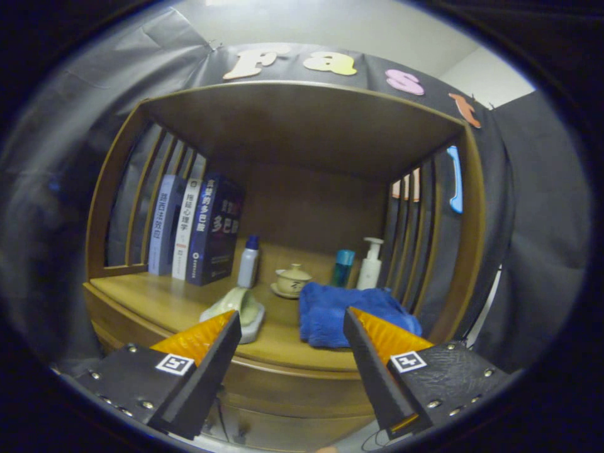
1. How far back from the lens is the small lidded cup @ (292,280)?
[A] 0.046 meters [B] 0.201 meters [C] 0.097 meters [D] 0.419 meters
[D]
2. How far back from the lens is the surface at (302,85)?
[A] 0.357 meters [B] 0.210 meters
[B]
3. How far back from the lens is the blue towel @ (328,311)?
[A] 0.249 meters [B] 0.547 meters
[A]
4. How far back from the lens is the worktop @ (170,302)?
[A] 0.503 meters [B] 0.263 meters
[B]
